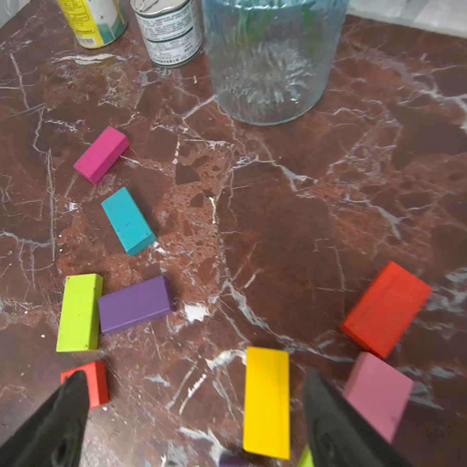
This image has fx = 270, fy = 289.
Left or right: which way must the jaws travel to line up with the pink bar @ (377, 395)? Tell me briefly. From what I can see, right.
Sideways adjustment for the yellow bar @ (267, 401) in mm? Tell me briefly. 50 mm right, more or less.
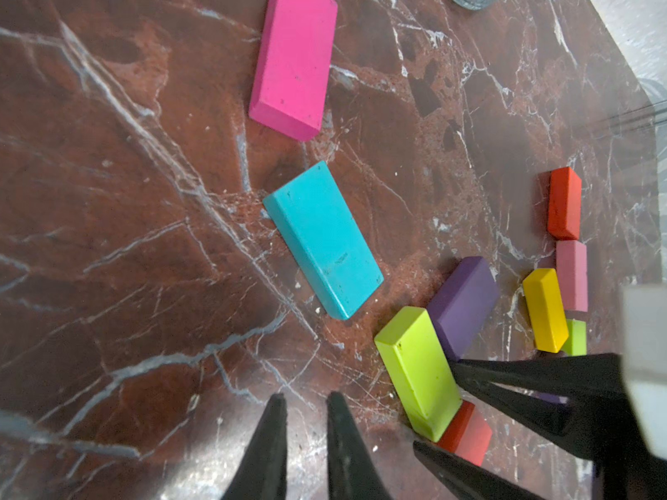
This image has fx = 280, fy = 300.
Sideways adjustment for the magenta block @ (292, 65) in mm? Tell me briefly. 6 mm left, more or less.
